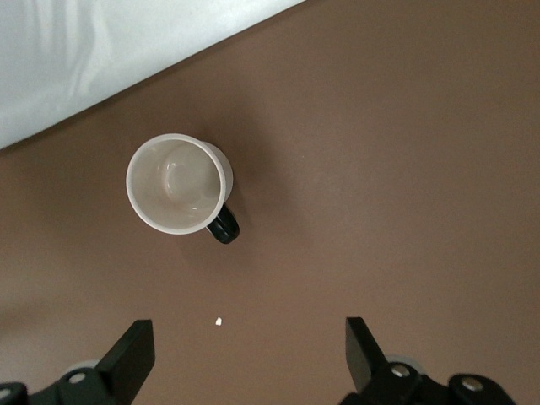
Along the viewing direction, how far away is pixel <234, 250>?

Pixel <234, 250> has a depth from the camera of 39.7 centimetres.

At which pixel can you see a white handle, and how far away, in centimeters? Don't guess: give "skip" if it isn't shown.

skip

